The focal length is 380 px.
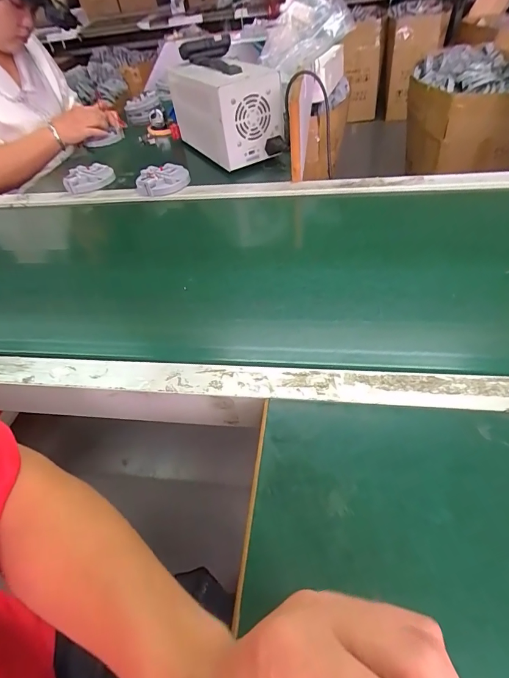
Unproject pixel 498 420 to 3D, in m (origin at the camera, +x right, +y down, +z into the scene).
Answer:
(0.211, 0.070, 0.326)

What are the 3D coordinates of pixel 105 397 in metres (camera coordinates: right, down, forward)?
(-0.164, 0.064, 0.416)

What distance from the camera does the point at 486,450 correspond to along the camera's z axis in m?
0.302

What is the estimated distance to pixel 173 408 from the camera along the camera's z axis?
0.410 metres

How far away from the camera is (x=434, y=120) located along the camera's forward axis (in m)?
1.587

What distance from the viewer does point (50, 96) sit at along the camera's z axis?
3.772 ft

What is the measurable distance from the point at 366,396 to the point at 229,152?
0.576 m

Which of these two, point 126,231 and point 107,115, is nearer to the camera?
point 126,231

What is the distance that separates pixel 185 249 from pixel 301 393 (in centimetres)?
60.9

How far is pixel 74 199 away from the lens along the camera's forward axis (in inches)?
30.43

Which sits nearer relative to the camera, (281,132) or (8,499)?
(8,499)

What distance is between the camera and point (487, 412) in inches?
13.19

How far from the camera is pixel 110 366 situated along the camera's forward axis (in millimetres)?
429

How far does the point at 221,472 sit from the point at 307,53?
1049mm

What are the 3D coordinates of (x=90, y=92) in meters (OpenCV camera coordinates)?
(-0.908, -1.360, 2.083)

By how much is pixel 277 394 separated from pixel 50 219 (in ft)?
2.333

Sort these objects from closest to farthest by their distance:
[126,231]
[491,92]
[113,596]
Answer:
[113,596]
[126,231]
[491,92]

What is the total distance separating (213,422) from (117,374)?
0.120 m

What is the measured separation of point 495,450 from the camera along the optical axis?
0.986 ft

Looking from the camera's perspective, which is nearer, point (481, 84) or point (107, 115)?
point (107, 115)

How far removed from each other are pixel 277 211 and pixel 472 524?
623mm

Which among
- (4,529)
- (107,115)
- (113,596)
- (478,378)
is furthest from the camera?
(107,115)

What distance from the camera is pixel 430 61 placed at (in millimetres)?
1741
